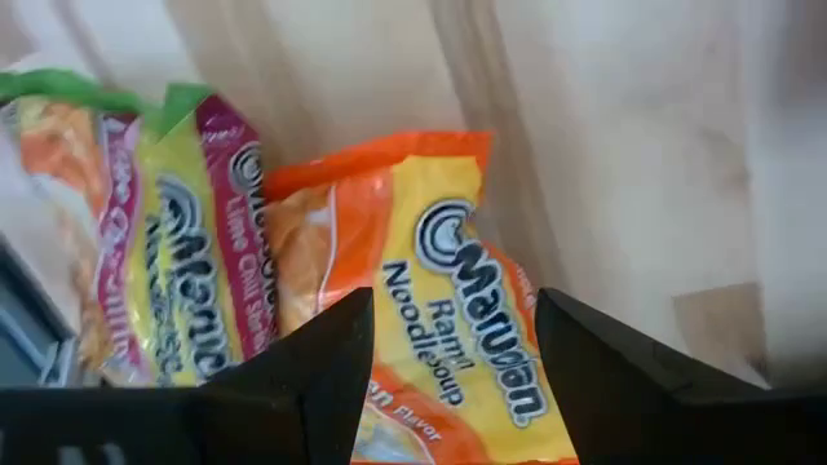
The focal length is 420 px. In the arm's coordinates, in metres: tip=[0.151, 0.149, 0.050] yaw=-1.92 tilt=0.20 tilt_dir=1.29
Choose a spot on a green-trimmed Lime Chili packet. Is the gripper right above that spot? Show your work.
Green-trimmed Lime Chili packet: at (169, 258)
Going straight down, the gripper lands at: (467, 273)
Offset right in the image ≈ -0.090 m
Offset up in the image ≈ 0.004 m
Image right, in the arm's axes = (cos(yaw), sin(yaw)) = (cos(-1.92), sin(-1.92)) = (-0.342, -0.940)
Image up, in the arm's axes = (-sin(yaw), cos(yaw)) = (0.940, -0.342)
Move = offset right × image right + offset up × image up = -0.090 × (-0.342, -0.940) + 0.004 × (0.940, -0.342) = (0.035, 0.083) m
New position = tip + move = (0.151, 0.149) + (0.035, 0.083) = (0.186, 0.232) m
Length of the move = √(0.035² + 0.083²) = 0.090 m
Lined up (within 0.02 m)? 0.090 ≥ 0.02, so no
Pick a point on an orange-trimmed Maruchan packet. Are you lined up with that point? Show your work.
Orange-trimmed Maruchan packet: at (439, 322)
Going straight down, the gripper lands at: (467, 273)
Offset right in the image ≈ -0.007 m
Offset up in the image ≈ -0.018 m
Image right, in the arm's axes = (cos(yaw), sin(yaw)) = (cos(-1.92), sin(-1.92)) = (-0.342, -0.940)
Image up, in the arm's axes = (-sin(yaw), cos(yaw)) = (0.940, -0.342)
Move = offset right × image right + offset up × image up = -0.007 × (-0.342, -0.940) + (-0.018) × (0.940, -0.342) = (-0.015, 0.013) m
New position = tip + move = (0.151, 0.149) + (-0.015, 0.013) = (0.136, 0.162) m
Length of the move = √((-0.015)² + 0.013²) = 0.01985 m
Lined up (within 0.02 m)? 0.01985 < 0.02, so yes
